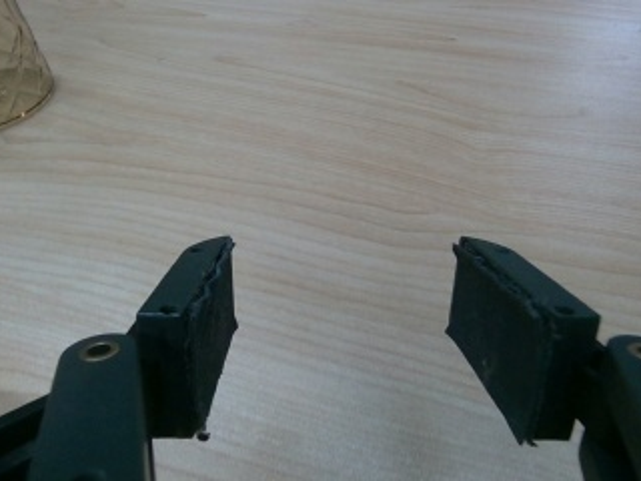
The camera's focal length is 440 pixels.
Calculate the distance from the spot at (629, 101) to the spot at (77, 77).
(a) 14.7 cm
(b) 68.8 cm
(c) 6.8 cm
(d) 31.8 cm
(d) 31.8 cm
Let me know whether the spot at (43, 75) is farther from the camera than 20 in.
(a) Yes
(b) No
(b) No
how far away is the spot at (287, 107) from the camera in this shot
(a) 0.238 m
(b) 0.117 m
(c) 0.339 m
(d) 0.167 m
(a) 0.238 m
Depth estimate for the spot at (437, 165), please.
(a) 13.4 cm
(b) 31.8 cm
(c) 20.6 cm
(c) 20.6 cm
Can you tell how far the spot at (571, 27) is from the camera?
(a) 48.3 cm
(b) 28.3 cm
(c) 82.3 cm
(b) 28.3 cm
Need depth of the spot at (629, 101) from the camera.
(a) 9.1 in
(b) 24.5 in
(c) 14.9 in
(a) 9.1 in
